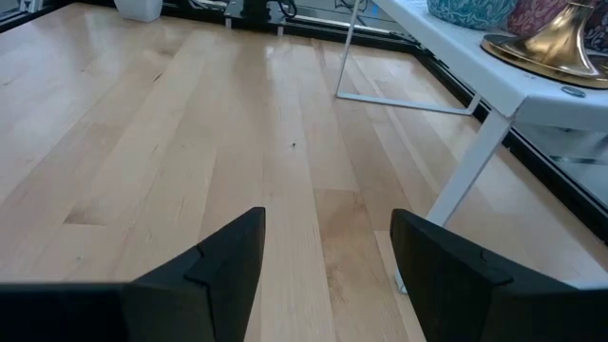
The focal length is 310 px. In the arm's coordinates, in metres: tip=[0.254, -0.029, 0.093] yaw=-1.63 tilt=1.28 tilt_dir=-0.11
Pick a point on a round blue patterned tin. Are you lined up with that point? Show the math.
Round blue patterned tin: pixel (486, 17)
Going straight down, the gripper lands: below the image
Gap right in the image ~ 0.110 m
Gap up in the image ~ 0.158 m
Image right, in the arm's axes = (cos(yaw), sin(yaw)) = (cos(-1.63), sin(-1.63)) = (-0.059, -0.998)
Image up, in the arm's axes = (-sin(yaw), cos(yaw)) = (0.998, -0.059)
Move = gap right * image right + gap up * image up = 0.110 * (-0.059, -0.998) + 0.158 * (0.998, -0.059) = (0.151, -0.119) m
New position = tip + move = (0.254, -0.029) + (0.151, -0.119) = (0.405, -0.148) m
Length of the move = sqrt(0.151**2 + (-0.119)**2) = 0.192 m
Lined up (within 0.02 m)? 0.192 >= 0.02, so no
